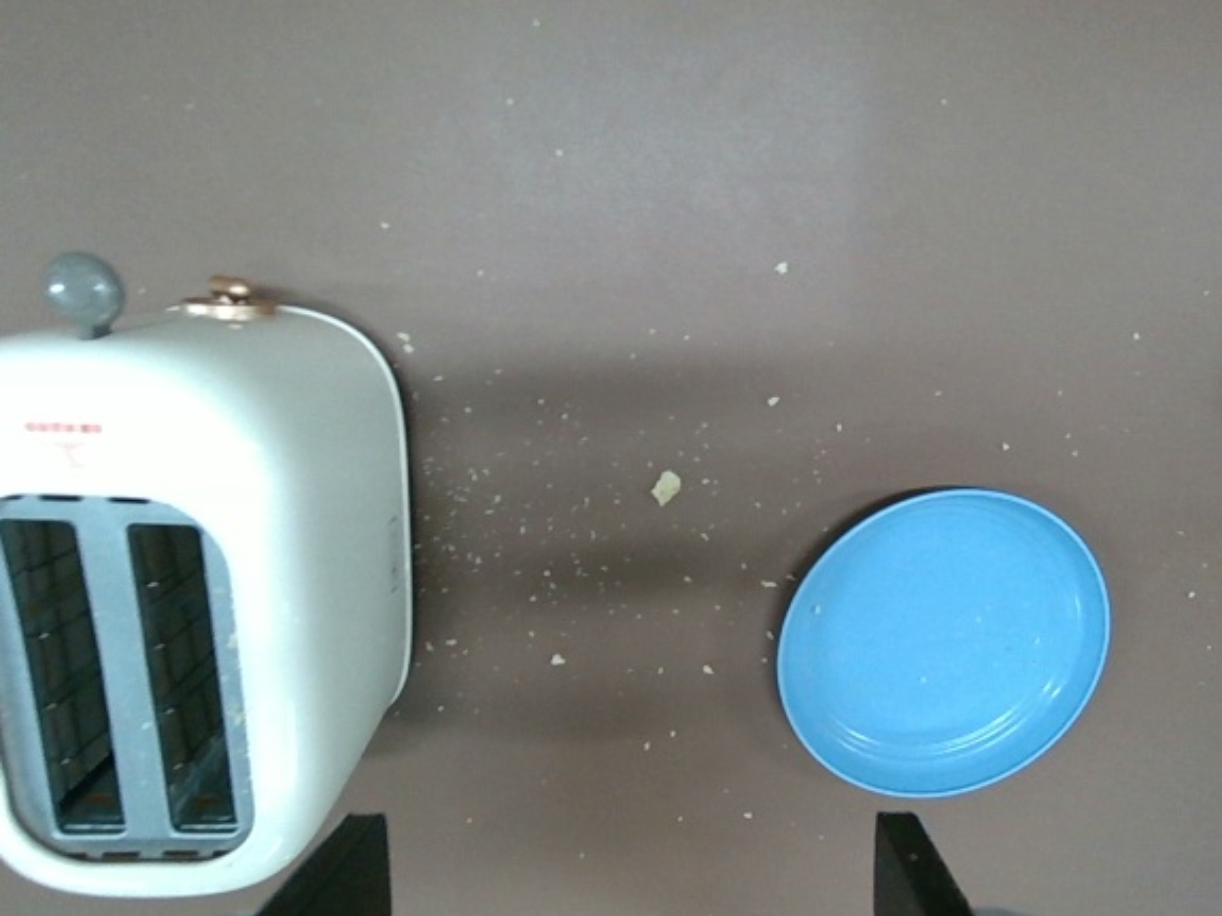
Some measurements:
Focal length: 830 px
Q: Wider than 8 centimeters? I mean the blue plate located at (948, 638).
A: yep
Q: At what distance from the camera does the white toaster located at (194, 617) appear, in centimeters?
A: 32.7 centimeters
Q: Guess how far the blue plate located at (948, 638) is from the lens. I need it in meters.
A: 0.497 meters
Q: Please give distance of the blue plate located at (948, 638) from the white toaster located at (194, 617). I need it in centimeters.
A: 39.5 centimeters
